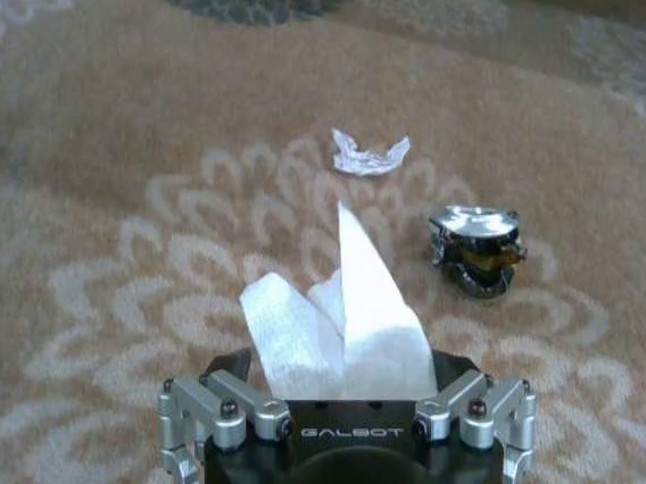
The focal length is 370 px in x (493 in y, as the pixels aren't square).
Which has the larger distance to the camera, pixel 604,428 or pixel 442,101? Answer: The farther one is pixel 442,101.
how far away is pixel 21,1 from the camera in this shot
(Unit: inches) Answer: Roughly 19.6 inches from the viewpoint.
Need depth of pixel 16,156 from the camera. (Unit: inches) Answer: About 13.1 inches.
